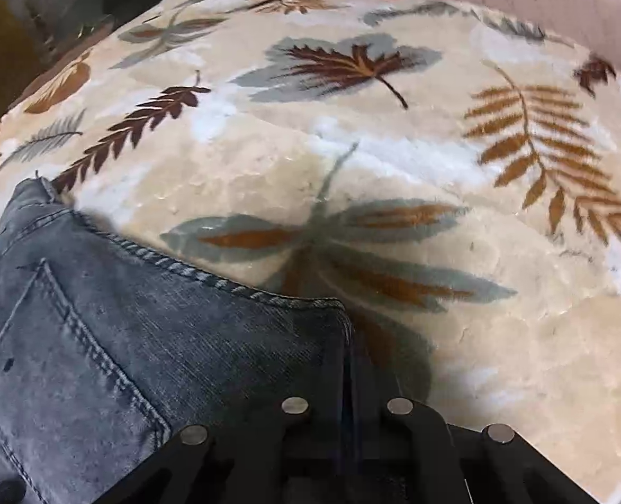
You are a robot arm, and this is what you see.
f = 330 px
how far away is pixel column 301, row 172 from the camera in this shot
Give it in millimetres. 176 mm
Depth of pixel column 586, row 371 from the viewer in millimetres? 100 mm
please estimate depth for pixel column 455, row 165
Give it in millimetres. 164 mm
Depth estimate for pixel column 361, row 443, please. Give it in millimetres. 66 mm
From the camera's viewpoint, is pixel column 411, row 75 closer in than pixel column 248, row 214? No
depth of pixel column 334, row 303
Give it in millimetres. 136 mm
